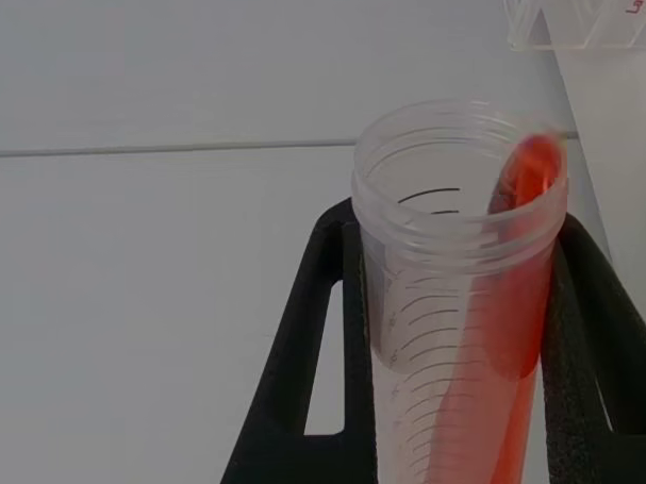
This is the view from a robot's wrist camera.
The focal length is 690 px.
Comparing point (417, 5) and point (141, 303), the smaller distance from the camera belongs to point (141, 303).
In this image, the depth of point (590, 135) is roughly 41.6 cm.
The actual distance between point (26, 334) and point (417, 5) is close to 32.4 cm.
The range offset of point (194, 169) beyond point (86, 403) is 5.9 cm.
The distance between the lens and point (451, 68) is 45.7 cm.
